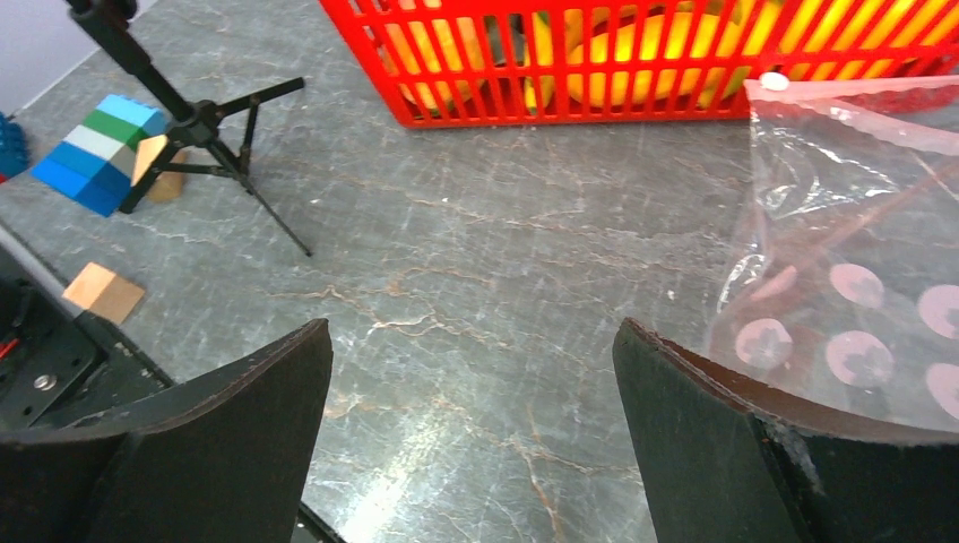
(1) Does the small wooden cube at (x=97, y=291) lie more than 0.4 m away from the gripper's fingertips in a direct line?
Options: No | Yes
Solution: No
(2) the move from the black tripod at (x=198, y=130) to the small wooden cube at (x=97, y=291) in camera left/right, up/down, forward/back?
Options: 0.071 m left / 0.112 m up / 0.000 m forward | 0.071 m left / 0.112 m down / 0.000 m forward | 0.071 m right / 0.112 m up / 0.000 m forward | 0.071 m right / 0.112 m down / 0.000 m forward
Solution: 0.071 m left / 0.112 m down / 0.000 m forward
